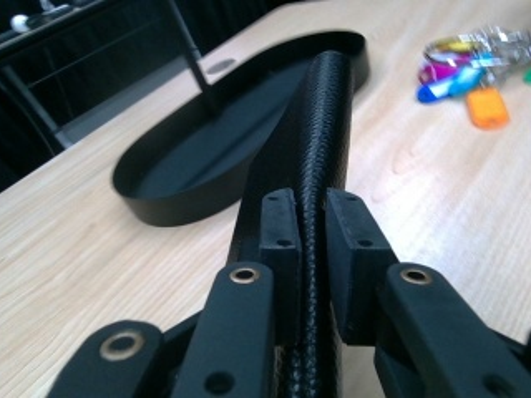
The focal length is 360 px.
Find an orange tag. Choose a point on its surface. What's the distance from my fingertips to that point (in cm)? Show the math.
Where the fingertips would meet: at (304, 223), depth ≈ 11.4 cm
Orange tag: at (485, 101), depth ≈ 26.0 cm
Ahead = object depth - fingertip depth = 26.0 - 11.4 = 14.6 cm
Right of the fingertips ≈ 14.4 cm
Down from the fingertips ≈ -7.8 cm
Total distance = √(ahead² + right² + down²) = √(14.6² + 14.4² + (-7.8)²) = 21.9 cm
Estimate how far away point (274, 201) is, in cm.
10.3
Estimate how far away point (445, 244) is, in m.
0.191
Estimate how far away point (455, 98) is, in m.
0.285
